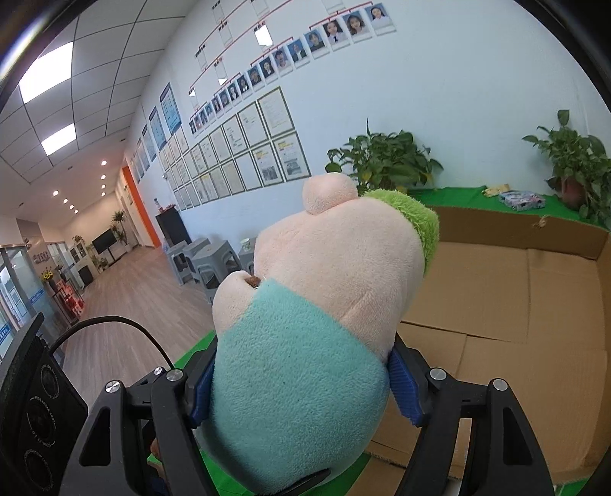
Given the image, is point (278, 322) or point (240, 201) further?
point (240, 201)

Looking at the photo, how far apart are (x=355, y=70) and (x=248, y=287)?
1.375 meters

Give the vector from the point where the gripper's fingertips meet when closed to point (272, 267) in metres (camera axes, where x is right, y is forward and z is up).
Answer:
(-0.015, -0.026, 0.035)

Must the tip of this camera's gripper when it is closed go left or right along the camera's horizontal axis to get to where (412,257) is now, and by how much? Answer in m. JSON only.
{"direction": "right", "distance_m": 0.050}

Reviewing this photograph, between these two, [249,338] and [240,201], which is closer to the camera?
[249,338]

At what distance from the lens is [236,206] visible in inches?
89.77

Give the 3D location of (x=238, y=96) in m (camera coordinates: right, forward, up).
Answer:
(-0.524, 1.463, 1.316)

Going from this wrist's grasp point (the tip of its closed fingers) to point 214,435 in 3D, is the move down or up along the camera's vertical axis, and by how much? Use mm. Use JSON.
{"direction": "down", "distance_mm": 32}

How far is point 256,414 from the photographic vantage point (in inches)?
2.74

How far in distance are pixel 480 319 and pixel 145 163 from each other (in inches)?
193.99

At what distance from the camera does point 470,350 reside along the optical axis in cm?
29.0

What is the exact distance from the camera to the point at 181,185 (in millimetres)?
2805

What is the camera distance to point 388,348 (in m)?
0.093

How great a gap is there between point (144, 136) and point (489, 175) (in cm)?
453.1

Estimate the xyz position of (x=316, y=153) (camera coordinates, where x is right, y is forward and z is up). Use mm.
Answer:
(75, 1414, 716)

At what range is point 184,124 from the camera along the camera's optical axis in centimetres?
205.6

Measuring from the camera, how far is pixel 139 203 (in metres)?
4.598

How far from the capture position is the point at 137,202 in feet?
14.853

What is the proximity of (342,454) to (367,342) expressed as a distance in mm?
49

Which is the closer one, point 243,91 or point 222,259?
point 243,91

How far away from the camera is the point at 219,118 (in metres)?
1.713

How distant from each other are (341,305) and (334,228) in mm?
36

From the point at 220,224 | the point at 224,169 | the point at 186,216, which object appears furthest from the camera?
the point at 186,216

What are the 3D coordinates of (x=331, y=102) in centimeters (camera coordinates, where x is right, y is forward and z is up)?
(15.7, 113.4, 94.1)

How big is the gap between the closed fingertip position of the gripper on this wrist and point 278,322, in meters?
0.051

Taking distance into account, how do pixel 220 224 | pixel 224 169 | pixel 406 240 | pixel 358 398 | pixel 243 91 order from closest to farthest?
pixel 358 398, pixel 406 240, pixel 243 91, pixel 224 169, pixel 220 224

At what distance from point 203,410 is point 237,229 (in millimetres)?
2556
